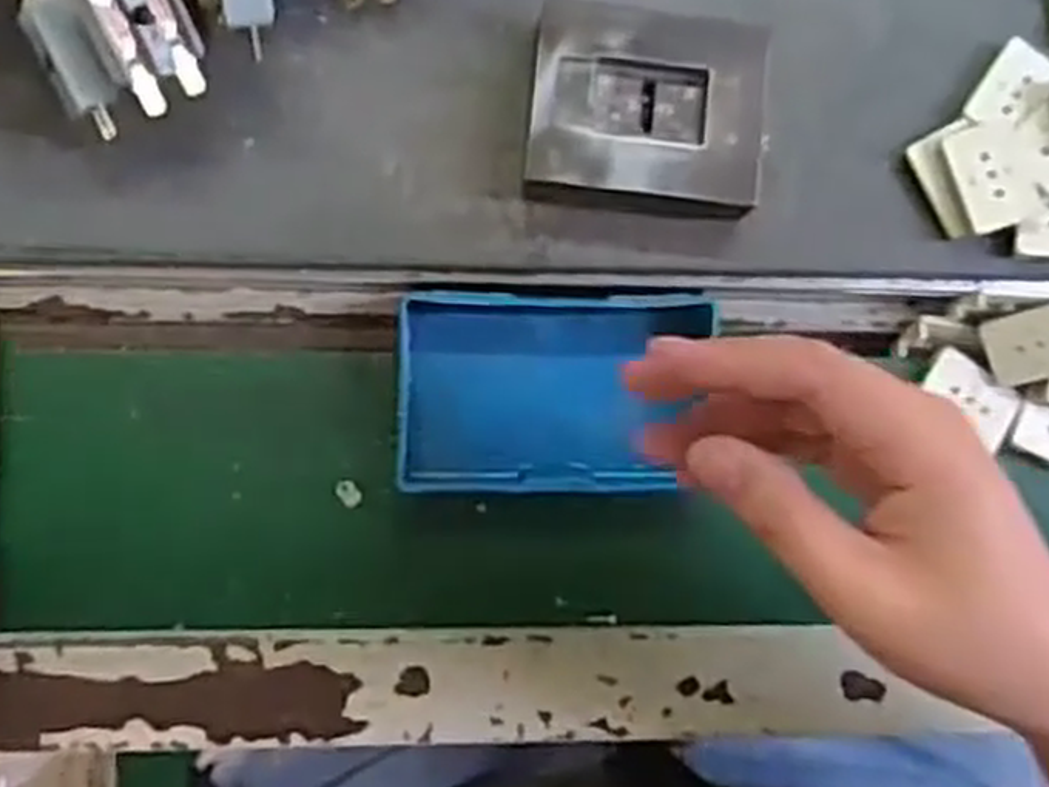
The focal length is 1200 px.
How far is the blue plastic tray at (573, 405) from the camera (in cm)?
44.3
